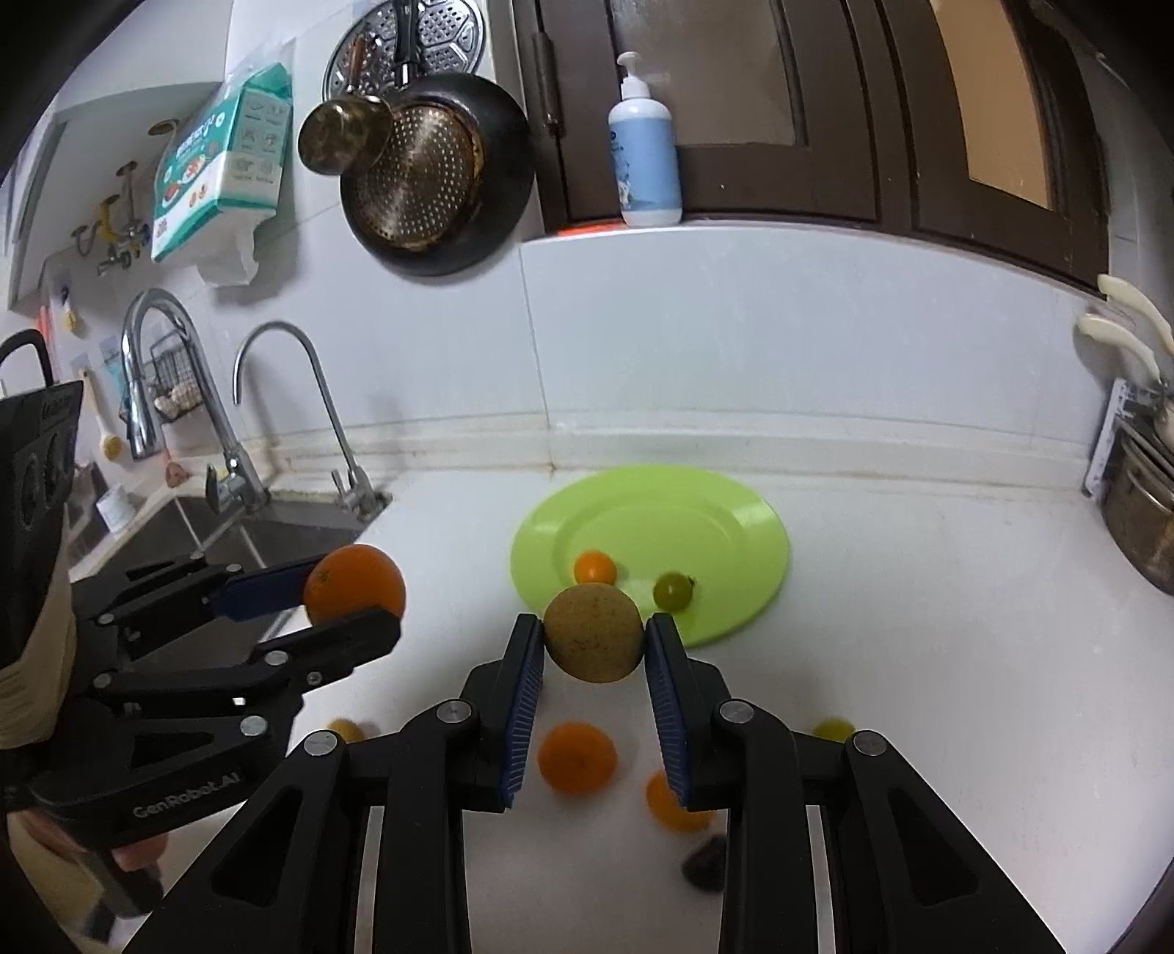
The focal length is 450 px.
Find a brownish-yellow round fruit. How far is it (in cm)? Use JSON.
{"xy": [592, 633], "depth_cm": 10.8}
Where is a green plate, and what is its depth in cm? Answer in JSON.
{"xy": [704, 514], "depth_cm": 39.0}
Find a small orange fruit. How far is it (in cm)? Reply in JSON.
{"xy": [594, 566], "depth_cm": 31.8}
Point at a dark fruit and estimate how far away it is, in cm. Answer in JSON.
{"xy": [706, 861], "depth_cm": 15.0}
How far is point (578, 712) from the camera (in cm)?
25.4
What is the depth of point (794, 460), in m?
0.43
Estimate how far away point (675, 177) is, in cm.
33.2
